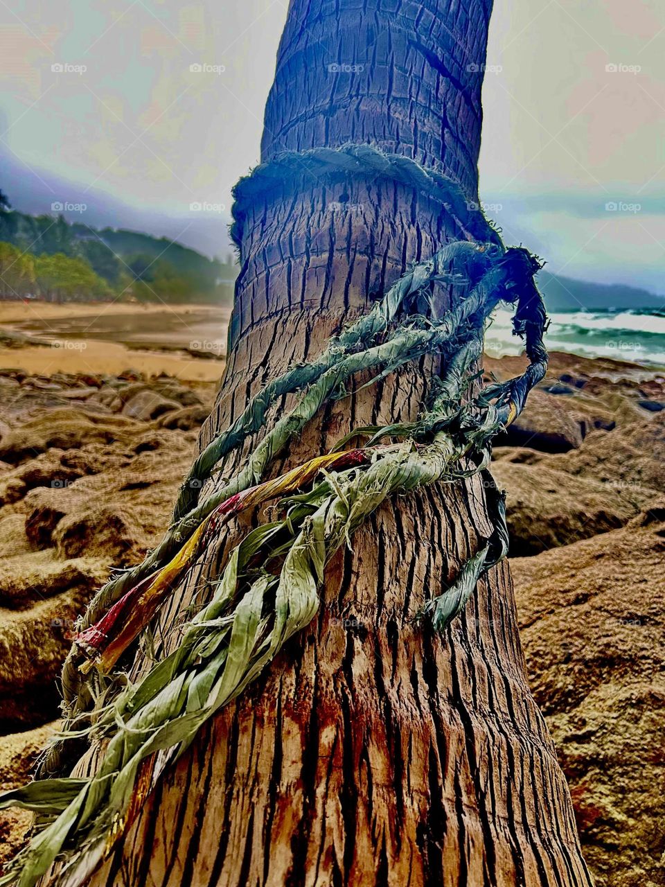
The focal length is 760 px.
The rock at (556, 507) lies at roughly 2619 mm from the camera.
